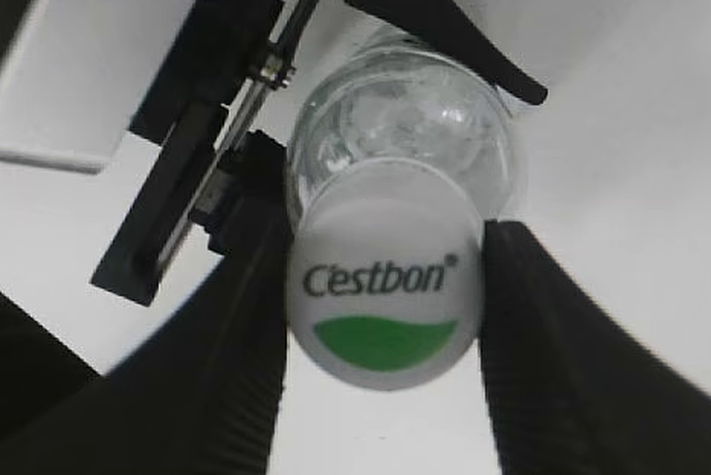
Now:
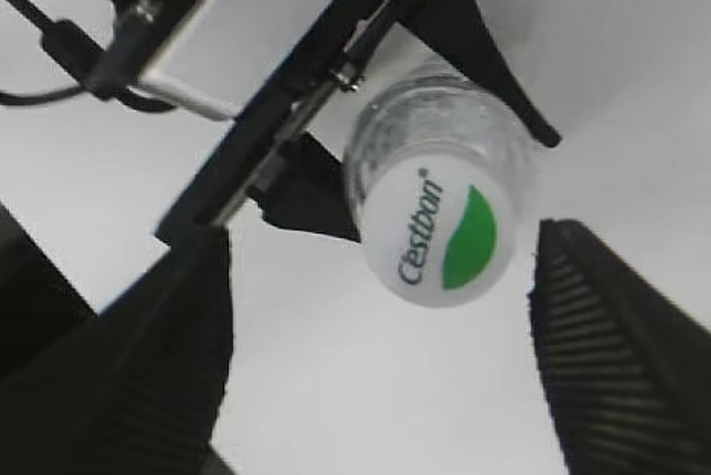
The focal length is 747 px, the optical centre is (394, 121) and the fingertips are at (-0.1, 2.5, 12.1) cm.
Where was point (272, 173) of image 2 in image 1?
[216, 190]
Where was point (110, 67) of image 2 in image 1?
out of view
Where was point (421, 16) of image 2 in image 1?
out of view
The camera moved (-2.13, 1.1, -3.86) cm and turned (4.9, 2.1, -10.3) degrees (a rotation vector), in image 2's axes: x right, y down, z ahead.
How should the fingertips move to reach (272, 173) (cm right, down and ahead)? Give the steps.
In image 1: (216, 190)
Lens distortion: small
Without the rotation = (216, 190) rotated by (-4.9, -2.1, 10.3) degrees = (170, 219)
Parallax in x = 170 − 272 = -102 px
Pixels from centre = 170 − 394 = -224 px
Depth = (focal length × move right − pixels from centre × move ahead) / parallax = (747 × (-2.13) − (-224) × (-3.86)) / (-102) = (-1591.11 − 864.64) / (-102) = -2455.75 / (-102) = 24.1 cm
Right of the camera = (x − centre x) × depth / focal length = (272 − 394) × 24.1 / 747 = -3.9 cm
Down from the camera = (y − centre y) × depth / focal length = (173 − 121) × 24.1 / 747 = 1.7 cm
Offset = (right, down, depth) − fingertips = (-3.9, 1.7, 24.1) − (-0.1, 2.5, 12.1) = (-3.8, -0.8, 12.0) cm
Between the fingers? no
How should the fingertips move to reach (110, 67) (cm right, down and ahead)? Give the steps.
In image 1: out of view, so can't triangulate
Depth ≈ 16.3 cm
Right of the camera = (x − centre x) × depth / focal length = (110 − 394) × 16.3 / 747 = -6.2 cm
Down from the camera = (y − centre y) × depth / focal length = (67 − 121) × 16.3 / 747 = -1.2 cm
Offset = (right, down, depth) − fingertips = (-6.2, -1.2, 16.3) − (-0.1, 2.5, 12.1) = (-6.1, -3.7, 4.2) cm
Between the fingers? no
